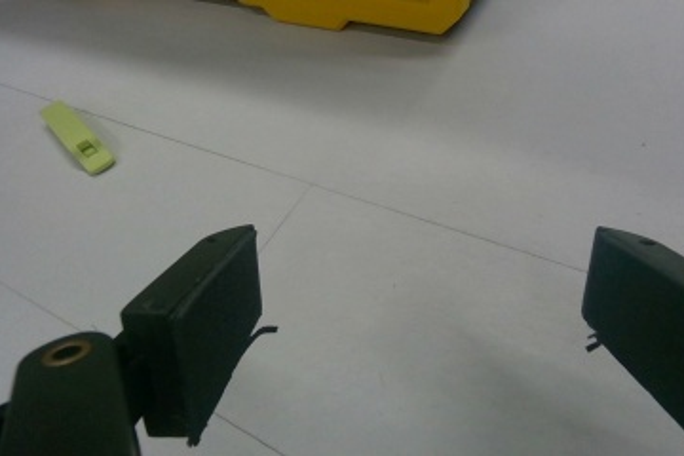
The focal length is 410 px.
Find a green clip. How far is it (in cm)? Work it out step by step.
Position in the image: (80, 141)
Edge pixels: (65, 147), (88, 127)
Size in the image = sqrt((88 - 65)^2 + (147 - 127)^2) = 30 px
Actual size: about 1.4 cm
Depth = focal length * actual size / size in the image = 410 * 1.4 / 30 = 19.1 cm
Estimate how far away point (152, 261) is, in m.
0.16
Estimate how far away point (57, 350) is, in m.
0.06
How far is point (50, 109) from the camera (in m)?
0.22
